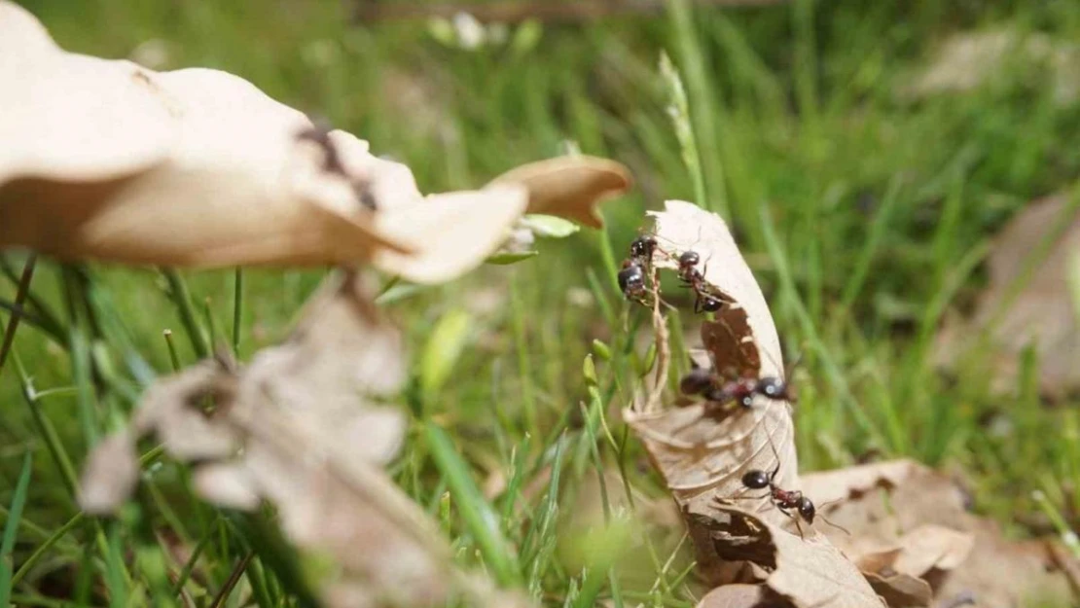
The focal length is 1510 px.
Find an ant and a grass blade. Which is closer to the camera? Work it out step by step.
Ant: at (735, 388), depth ≈ 12.1 cm
Grass blade: at (473, 508), depth ≈ 9.6 cm
Comparison: 9.6 < 12.1
Answer: grass blade
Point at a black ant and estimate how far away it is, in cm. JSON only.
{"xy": [784, 497], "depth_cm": 12.5}
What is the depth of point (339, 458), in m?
0.09
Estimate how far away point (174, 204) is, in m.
0.09
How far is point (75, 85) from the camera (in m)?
0.10
